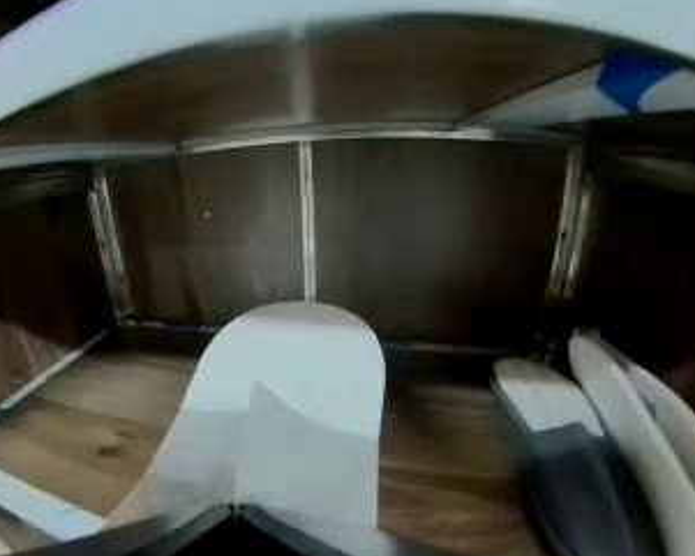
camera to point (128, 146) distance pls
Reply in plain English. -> The estimated depth of point (128, 146) from the camera is 34 cm.
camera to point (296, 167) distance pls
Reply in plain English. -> The estimated depth of point (296, 167) from the camera is 46 cm.
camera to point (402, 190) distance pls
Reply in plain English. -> The estimated depth of point (402, 190) from the camera is 46 cm.
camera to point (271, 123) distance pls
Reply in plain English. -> The estimated depth of point (271, 123) from the camera is 36 cm.
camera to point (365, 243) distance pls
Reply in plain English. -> The estimated depth of point (365, 243) from the camera is 48 cm.
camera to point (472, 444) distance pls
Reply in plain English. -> The estimated depth of point (472, 444) from the camera is 32 cm.
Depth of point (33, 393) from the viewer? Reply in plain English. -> From the lens, point (33, 393) is about 31 cm away.
